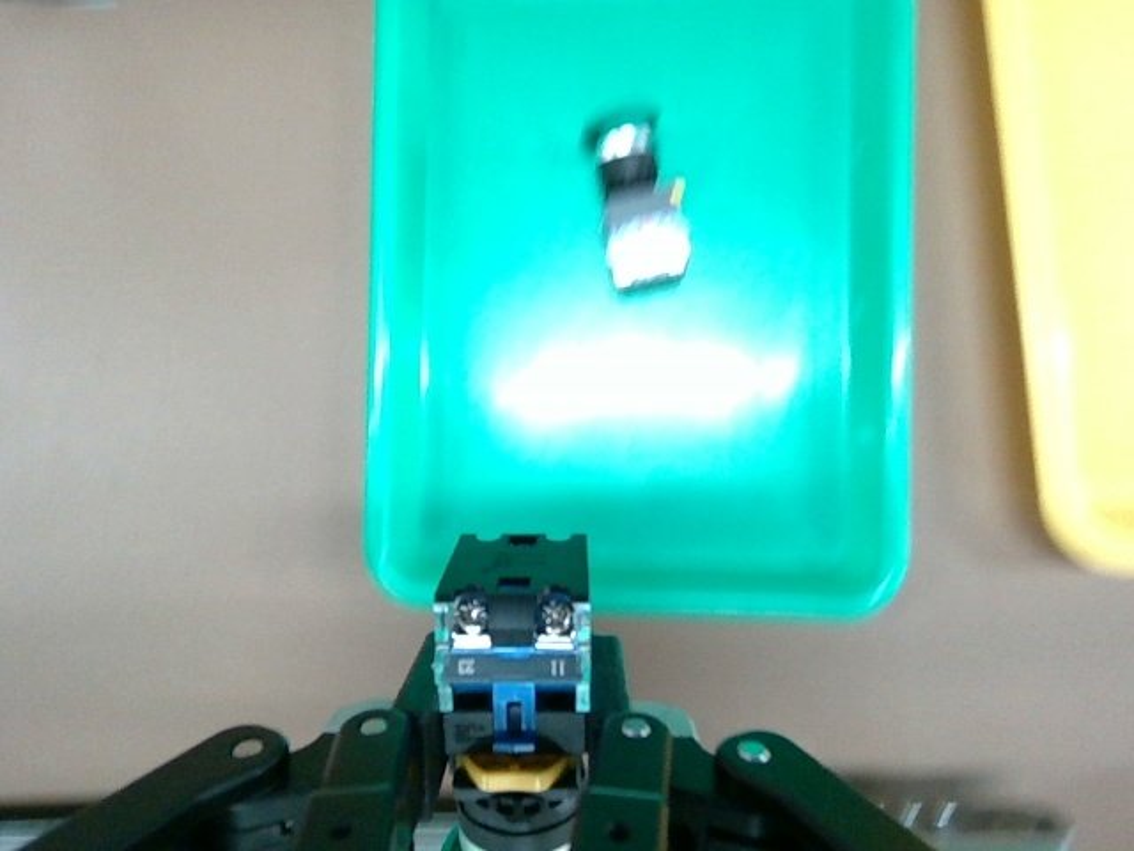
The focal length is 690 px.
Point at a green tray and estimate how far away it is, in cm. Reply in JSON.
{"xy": [711, 424], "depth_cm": 34.1}
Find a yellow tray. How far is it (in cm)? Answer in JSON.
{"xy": [1060, 54], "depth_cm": 32.9}
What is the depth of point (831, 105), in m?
0.338
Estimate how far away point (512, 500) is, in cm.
34.7
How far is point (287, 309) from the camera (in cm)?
35.5
